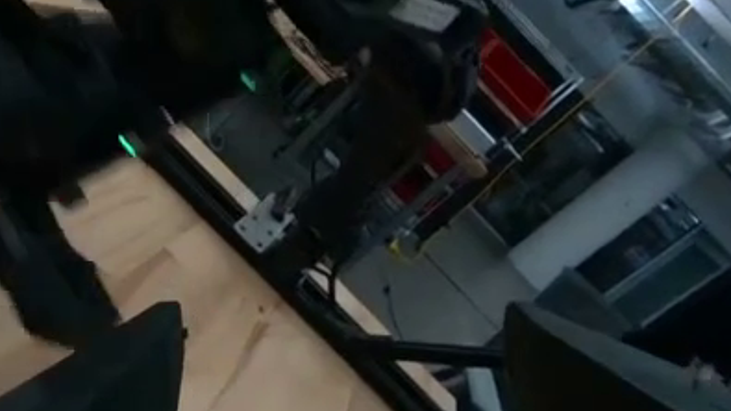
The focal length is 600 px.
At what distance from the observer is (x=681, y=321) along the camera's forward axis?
65.7 centimetres

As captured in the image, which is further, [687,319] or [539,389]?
[687,319]

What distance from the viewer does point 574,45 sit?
4593 millimetres

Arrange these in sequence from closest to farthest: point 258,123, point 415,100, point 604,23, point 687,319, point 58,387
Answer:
point 58,387 < point 415,100 < point 687,319 < point 258,123 < point 604,23

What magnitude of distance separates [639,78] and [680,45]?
1.093ft

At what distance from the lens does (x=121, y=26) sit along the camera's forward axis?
0.220m

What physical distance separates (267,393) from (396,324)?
2.660m

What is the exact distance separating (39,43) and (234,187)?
0.643 metres

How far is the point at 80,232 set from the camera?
53.3cm

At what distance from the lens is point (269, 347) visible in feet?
2.134

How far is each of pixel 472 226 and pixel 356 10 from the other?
4.824m

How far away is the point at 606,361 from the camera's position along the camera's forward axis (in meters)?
0.084

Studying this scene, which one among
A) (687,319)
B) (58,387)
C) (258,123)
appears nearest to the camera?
(58,387)

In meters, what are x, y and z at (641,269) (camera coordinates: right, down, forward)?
(2.057, 0.486, 4.730)

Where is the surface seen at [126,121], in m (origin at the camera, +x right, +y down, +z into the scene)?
(-0.098, -0.035, 0.239)

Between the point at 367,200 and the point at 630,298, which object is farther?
the point at 630,298

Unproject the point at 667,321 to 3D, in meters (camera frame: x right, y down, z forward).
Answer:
(0.315, 0.122, 0.661)

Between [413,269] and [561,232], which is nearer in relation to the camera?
[413,269]

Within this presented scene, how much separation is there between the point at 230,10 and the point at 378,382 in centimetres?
63.1

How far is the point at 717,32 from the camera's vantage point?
3.965 meters

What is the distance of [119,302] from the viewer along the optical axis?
1.672ft

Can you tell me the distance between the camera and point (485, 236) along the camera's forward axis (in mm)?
4985

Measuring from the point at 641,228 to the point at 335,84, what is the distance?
2.929m
